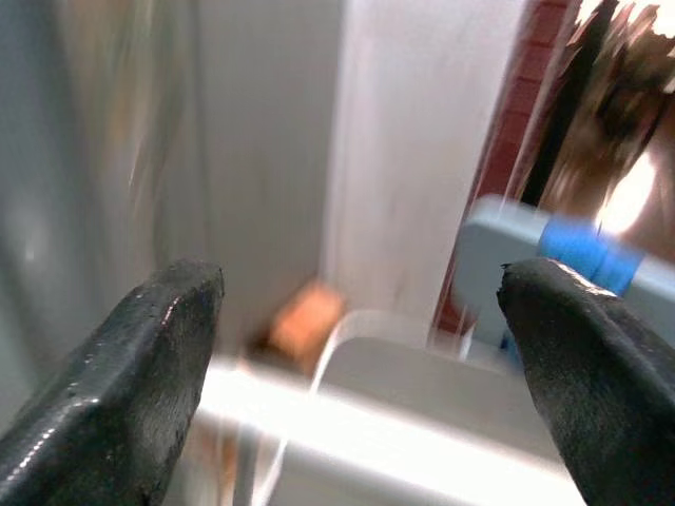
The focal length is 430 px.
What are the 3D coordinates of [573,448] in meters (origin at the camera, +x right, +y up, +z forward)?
(0.043, -0.036, 0.076)

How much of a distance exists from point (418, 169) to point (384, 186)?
3.36 inches

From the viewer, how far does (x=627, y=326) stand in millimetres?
67

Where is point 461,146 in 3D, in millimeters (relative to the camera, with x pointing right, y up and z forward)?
(235, 197, 790)

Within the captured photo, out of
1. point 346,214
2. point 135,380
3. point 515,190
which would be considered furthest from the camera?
point 346,214

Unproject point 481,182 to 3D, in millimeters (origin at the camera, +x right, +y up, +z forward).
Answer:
(274, 128, 791)

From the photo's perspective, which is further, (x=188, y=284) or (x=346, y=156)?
(x=346, y=156)

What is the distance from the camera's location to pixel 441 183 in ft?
2.734

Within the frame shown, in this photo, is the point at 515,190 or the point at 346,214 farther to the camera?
the point at 346,214

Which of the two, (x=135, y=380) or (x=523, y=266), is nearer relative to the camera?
(x=135, y=380)

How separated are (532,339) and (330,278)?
1.007m

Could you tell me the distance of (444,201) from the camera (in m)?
0.843

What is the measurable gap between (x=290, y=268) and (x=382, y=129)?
13.54 inches

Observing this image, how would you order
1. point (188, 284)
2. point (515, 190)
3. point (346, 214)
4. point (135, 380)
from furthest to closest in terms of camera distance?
point (346, 214) > point (515, 190) > point (188, 284) > point (135, 380)

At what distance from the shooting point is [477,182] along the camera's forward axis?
798 mm

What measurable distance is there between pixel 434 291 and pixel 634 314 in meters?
0.881

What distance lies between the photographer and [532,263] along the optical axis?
0.095 m

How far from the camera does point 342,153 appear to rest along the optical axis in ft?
2.963

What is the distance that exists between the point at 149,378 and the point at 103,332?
1.0cm

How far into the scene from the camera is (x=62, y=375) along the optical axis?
0.058 meters

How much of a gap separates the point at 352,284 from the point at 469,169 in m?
0.420

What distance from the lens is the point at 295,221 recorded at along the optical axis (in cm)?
84.1

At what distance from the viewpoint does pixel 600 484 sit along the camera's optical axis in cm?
6.9
